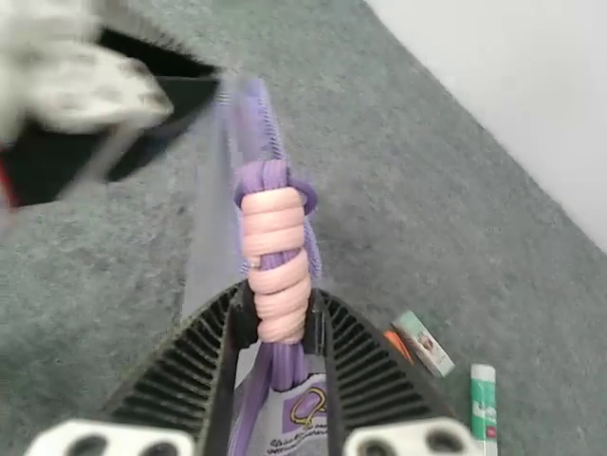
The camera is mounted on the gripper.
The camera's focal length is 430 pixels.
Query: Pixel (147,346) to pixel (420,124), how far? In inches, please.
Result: 13.9 in
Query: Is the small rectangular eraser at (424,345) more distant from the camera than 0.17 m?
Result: yes
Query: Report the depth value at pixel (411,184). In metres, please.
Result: 0.443 m
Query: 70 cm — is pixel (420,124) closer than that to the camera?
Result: yes
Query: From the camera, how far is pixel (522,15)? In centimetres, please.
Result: 39.8 cm
